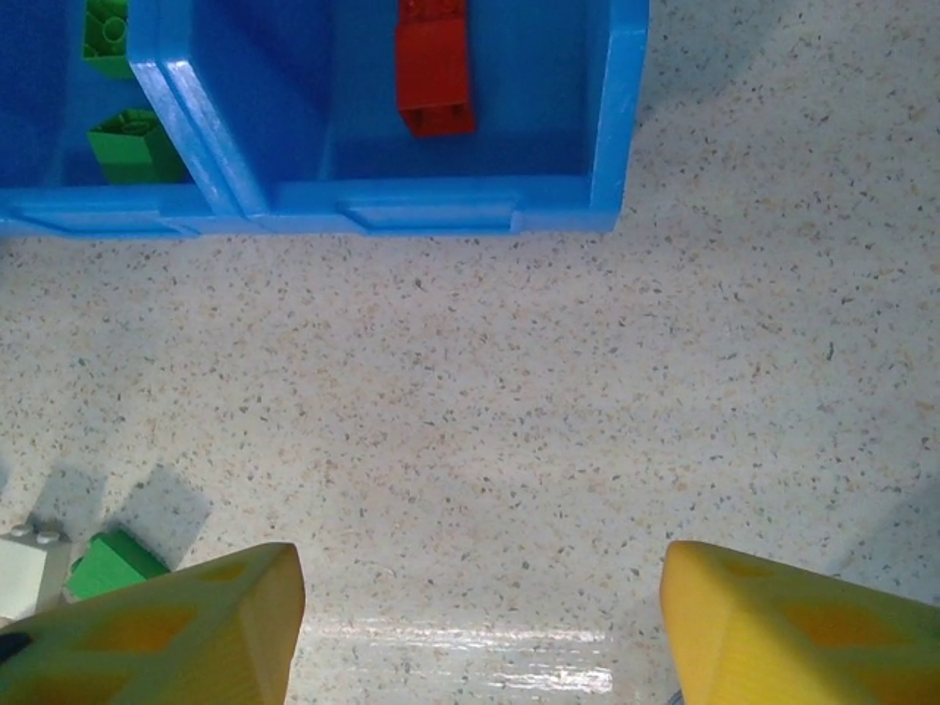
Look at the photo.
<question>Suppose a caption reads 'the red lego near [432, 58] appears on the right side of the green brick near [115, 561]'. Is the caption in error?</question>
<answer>no</answer>
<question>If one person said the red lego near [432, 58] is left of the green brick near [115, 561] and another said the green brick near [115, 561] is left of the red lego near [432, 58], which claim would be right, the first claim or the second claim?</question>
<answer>the second claim</answer>
